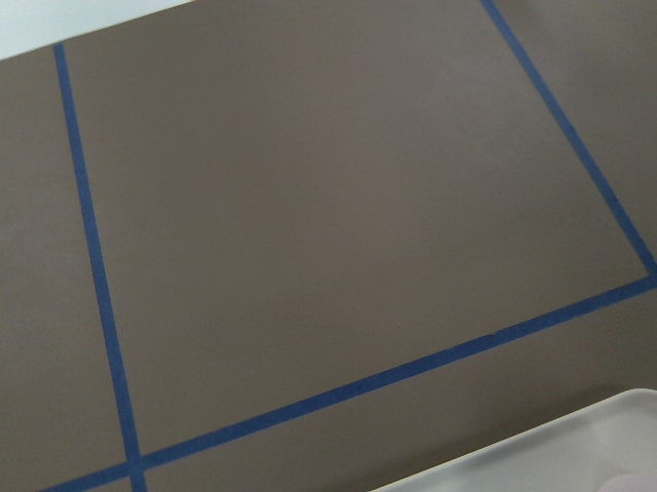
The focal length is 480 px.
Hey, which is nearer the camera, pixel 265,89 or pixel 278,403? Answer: Pixel 278,403 is the nearer one.
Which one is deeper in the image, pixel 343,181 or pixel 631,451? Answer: Pixel 343,181 is deeper.
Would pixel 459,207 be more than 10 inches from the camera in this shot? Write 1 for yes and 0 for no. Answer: 1
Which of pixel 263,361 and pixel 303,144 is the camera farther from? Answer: My answer is pixel 303,144.
